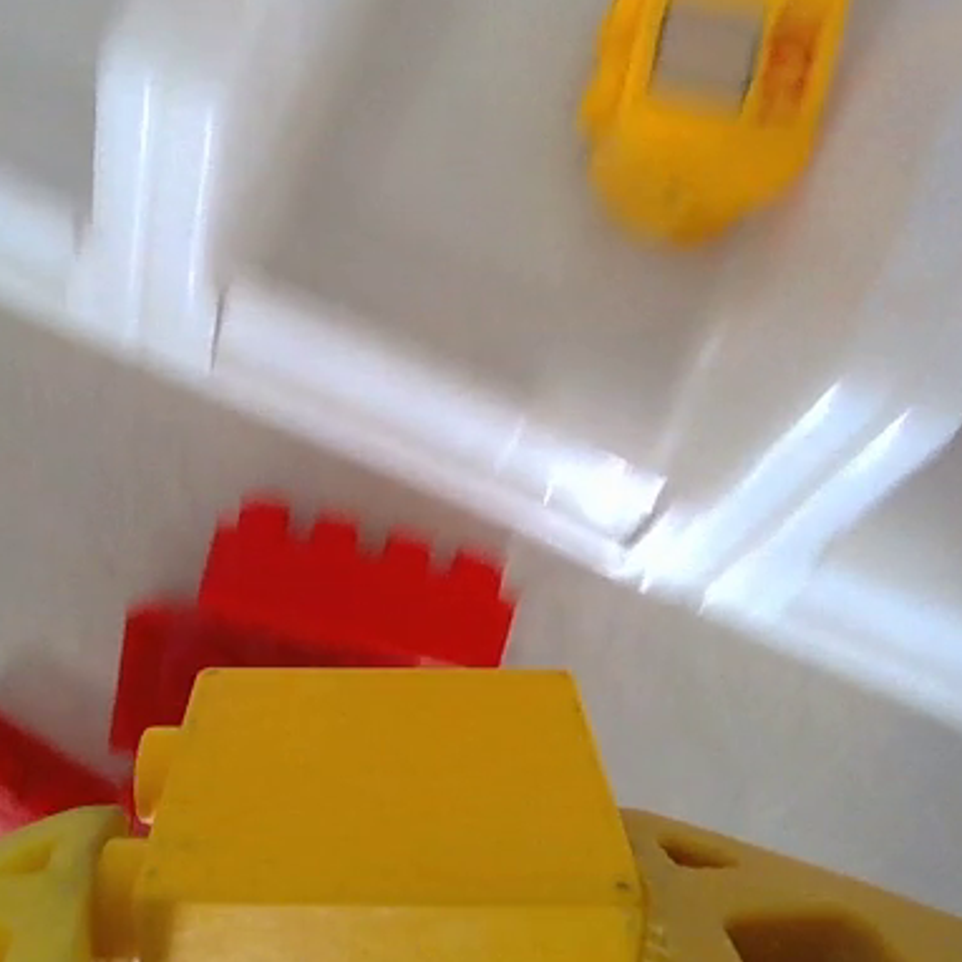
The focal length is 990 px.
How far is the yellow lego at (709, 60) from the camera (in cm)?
19.2
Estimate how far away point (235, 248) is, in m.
0.187
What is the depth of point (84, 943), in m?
0.069
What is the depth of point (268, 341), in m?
0.187
